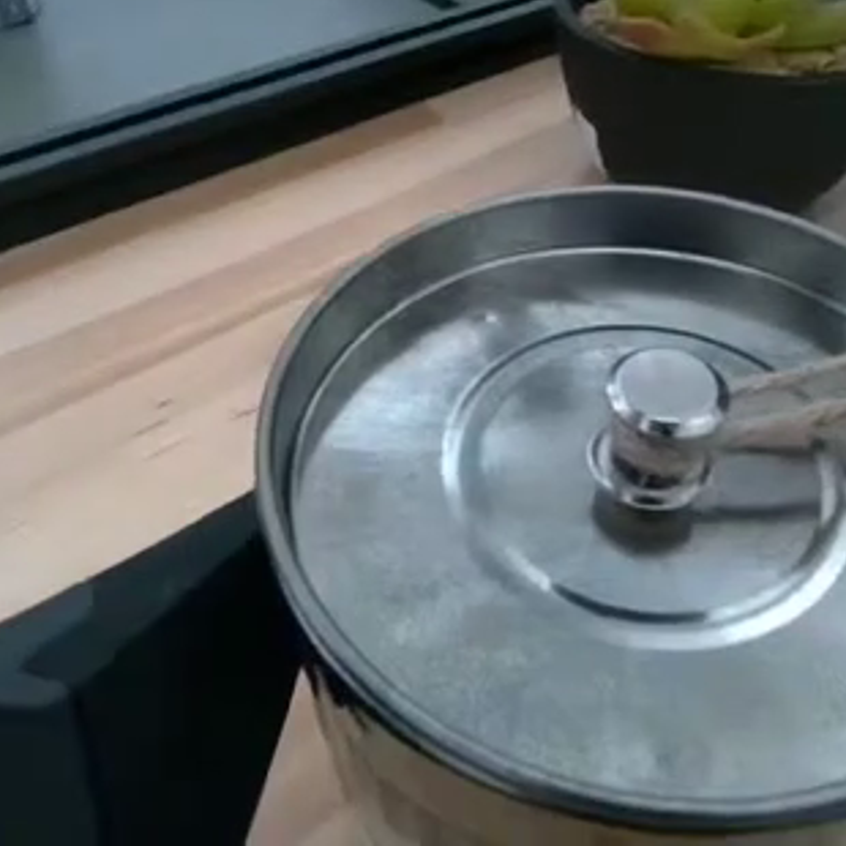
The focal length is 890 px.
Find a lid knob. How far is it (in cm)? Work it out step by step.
Pixel: (664, 386)
Opposite edges: (638, 509), (678, 350)
Span in the image = √((678 - 638)² + (509 - 350)²) = 164 px
Real span ≈ 1.6 cm
Depth = focal length · real span / span in the image = 890 · 1.6 / 164 = 8.7 cm
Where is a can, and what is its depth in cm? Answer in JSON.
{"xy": [710, 653], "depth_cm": 7.9}
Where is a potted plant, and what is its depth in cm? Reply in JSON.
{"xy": [765, 39], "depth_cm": 20.7}
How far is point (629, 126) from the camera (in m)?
0.235
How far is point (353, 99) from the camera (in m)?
0.298
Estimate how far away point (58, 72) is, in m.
2.008
